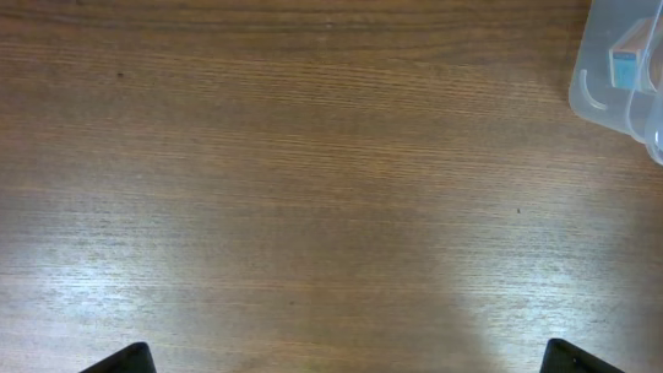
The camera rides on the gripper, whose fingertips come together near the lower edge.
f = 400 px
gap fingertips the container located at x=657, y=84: 7 inches
